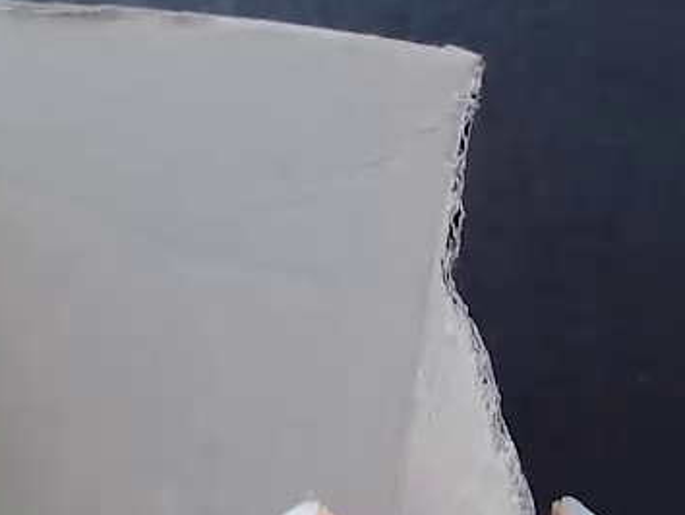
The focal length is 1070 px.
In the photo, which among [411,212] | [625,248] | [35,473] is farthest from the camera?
[625,248]

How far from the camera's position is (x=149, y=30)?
0.176m

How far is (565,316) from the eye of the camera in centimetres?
28.0

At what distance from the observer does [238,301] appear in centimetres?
17.7

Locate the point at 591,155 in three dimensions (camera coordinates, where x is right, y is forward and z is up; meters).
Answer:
(0.068, 0.289, 0.029)

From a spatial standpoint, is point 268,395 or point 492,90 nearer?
point 268,395

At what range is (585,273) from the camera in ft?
0.923

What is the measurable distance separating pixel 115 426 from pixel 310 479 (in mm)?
42

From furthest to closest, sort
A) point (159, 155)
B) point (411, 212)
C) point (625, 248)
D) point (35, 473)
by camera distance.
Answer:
point (625, 248) → point (35, 473) → point (159, 155) → point (411, 212)

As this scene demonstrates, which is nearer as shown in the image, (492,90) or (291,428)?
(291,428)

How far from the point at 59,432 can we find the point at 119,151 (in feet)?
0.187

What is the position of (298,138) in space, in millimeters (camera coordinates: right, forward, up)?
(-7, 166, 19)

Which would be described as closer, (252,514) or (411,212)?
(411,212)

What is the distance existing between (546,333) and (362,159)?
5.29 inches

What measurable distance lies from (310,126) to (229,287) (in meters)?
0.031

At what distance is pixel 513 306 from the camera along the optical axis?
28.6 centimetres

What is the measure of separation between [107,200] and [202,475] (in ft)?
0.170

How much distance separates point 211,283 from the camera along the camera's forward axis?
0.585 feet

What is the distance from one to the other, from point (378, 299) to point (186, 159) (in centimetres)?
4.1

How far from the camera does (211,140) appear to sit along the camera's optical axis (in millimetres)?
174

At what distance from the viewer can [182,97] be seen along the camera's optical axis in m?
0.175

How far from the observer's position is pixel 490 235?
11.54 inches

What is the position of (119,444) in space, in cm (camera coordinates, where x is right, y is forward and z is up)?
(-4.2, 19.3, -3.4)
